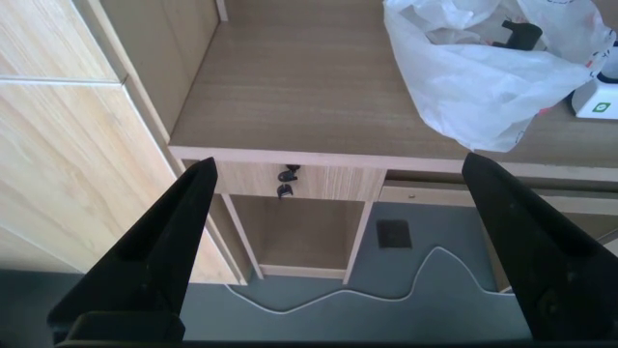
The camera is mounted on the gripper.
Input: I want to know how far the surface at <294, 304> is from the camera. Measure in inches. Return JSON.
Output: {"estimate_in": 37.5}
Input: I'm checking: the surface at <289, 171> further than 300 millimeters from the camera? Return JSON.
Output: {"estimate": true}
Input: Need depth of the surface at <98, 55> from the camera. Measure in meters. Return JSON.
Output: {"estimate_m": 0.313}
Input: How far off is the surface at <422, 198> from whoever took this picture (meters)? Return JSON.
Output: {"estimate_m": 0.543}
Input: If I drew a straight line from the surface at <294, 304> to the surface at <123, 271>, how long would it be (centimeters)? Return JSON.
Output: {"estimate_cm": 93.9}
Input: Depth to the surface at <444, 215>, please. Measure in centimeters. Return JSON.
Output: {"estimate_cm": 113.2}
